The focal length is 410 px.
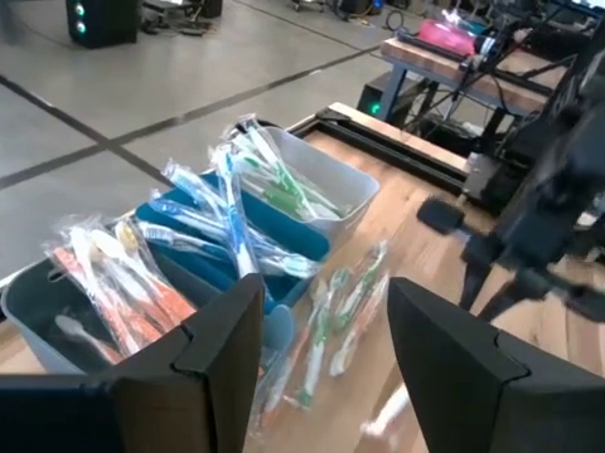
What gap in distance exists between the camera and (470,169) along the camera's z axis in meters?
0.816

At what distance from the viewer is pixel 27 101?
2260mm

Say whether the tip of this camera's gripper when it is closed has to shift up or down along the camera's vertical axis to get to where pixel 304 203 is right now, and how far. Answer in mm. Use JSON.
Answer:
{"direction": "up", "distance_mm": 50}

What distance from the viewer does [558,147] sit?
1.132 ft

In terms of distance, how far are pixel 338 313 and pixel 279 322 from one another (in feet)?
0.395

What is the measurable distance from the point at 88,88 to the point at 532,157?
105.43 inches

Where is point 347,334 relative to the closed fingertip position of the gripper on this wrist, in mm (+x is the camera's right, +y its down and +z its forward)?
(41, 96, 332)

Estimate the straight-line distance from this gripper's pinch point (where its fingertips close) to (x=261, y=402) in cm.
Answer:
28.5

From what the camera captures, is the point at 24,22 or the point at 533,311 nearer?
the point at 533,311

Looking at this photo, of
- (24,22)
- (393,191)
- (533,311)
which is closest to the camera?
(533,311)

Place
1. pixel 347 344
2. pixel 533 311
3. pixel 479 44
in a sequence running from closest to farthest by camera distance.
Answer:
pixel 347 344, pixel 533 311, pixel 479 44

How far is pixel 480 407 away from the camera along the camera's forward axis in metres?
0.064

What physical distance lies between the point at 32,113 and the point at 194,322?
8.680 feet

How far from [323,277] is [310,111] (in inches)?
106.48

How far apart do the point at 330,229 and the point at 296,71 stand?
345.7 centimetres

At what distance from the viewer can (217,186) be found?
485 mm

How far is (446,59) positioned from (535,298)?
4.921ft

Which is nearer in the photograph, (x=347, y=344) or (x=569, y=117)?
(x=569, y=117)

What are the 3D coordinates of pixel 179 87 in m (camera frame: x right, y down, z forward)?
(-0.868, -0.983, 2.858)

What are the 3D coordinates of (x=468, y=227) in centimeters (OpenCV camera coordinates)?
(16.5, 0.1, 41.0)

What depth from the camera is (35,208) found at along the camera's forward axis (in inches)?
64.76

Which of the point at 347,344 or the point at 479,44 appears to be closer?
the point at 347,344

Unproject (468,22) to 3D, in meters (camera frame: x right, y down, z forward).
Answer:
(0.759, -0.939, 1.884)

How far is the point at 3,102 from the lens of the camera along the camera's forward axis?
86.73 inches

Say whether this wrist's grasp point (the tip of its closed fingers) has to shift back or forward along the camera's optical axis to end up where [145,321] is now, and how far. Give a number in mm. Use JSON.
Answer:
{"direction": "forward", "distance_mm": 224}

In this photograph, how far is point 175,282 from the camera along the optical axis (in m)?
0.397

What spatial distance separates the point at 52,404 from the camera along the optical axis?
0.034 meters
